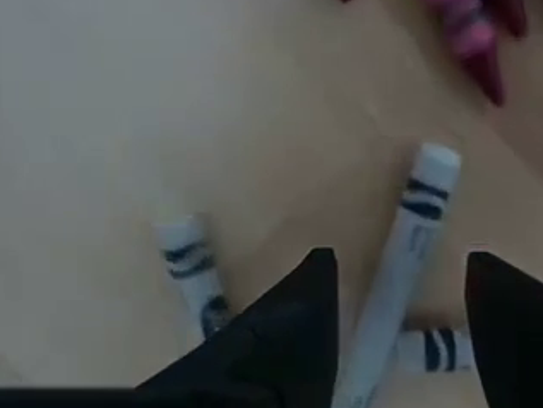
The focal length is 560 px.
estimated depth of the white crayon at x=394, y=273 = 0.115 m
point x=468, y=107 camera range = 0.107 m
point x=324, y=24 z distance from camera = 0.107 m
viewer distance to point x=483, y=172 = 0.109 m
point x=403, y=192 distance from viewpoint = 0.111 m
